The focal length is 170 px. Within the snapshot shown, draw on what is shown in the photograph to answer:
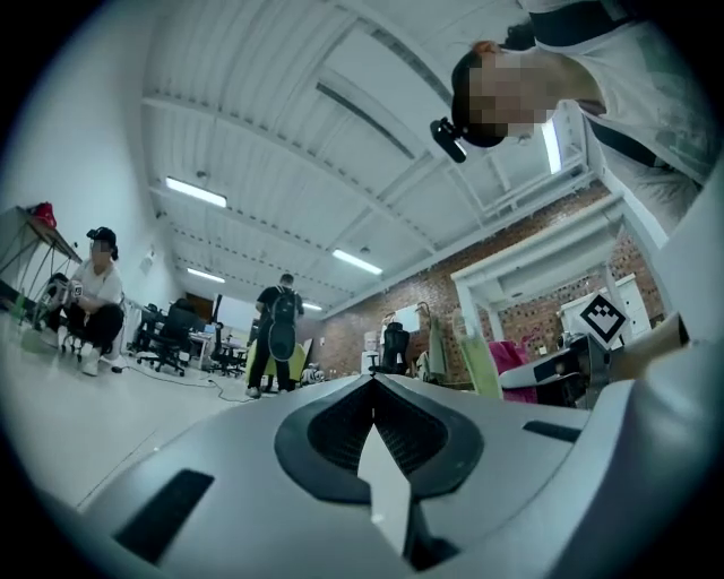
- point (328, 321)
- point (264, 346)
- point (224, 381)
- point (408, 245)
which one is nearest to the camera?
point (264, 346)

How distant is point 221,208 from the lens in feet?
8.175

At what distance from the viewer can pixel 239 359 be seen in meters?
3.864

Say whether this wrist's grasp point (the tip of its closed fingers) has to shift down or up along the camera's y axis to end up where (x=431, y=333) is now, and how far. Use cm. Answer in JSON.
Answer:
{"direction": "down", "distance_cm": 65.9}

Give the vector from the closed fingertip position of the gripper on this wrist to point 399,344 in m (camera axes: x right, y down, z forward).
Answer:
(0.495, 0.821, 2.471)

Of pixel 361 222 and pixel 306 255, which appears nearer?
pixel 361 222

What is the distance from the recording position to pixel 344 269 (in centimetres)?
457.2

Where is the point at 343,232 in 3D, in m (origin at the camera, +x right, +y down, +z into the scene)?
(-0.499, -1.152, 3.354)

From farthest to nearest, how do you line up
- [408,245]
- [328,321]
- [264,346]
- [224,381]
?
[328,321] > [408,245] > [224,381] > [264,346]

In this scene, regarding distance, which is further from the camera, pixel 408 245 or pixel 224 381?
pixel 408 245

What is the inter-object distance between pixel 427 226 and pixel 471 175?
1.251 metres

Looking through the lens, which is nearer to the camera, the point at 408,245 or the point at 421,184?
the point at 421,184

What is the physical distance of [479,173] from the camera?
205.9 centimetres

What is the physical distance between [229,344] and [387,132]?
17.119 feet

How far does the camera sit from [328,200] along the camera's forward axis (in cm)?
267.5

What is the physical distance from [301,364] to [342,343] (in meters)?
3.110

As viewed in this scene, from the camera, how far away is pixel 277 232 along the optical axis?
318.0 centimetres

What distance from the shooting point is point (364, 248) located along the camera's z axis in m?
3.248

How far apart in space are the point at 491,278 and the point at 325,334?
646.9 cm

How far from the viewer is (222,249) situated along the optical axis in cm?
359.5

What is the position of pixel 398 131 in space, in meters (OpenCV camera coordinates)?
(0.348, -1.779, 1.506)

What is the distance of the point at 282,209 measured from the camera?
277.5 centimetres

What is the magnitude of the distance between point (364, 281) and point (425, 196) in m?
3.041

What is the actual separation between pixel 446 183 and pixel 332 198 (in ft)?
6.156

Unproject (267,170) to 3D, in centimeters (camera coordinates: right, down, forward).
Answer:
(-153.4, -182.0, 207.8)

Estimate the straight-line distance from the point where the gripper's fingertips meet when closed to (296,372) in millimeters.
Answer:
2583

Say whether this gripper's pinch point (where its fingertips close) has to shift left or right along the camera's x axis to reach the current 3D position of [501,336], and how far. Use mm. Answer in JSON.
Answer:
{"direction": "right", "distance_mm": 880}
